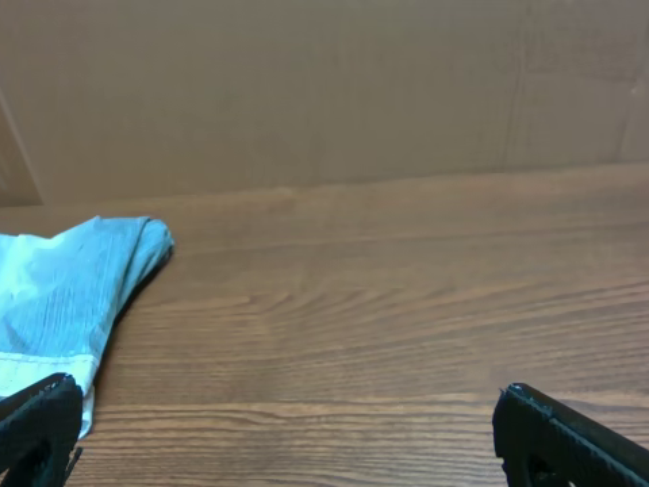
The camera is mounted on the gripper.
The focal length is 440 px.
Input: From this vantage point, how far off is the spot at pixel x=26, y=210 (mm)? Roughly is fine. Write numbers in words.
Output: Six hundred ten millimetres
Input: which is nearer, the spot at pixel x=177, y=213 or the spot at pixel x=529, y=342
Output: The spot at pixel x=529, y=342
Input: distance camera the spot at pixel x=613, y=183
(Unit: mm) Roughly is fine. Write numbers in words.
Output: Five hundred forty-seven millimetres
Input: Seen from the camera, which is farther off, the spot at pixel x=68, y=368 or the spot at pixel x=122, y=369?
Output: The spot at pixel x=122, y=369
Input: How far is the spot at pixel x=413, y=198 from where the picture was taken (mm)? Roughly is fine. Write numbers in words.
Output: Five hundred fifty-one millimetres
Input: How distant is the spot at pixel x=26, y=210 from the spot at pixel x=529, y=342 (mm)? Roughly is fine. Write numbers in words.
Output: Six hundred sixty millimetres
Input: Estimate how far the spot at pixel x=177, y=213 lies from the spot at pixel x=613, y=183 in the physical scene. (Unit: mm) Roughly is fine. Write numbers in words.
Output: Five hundred forty millimetres
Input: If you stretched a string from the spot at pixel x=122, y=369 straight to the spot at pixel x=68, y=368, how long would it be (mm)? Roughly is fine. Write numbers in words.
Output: Fifty millimetres
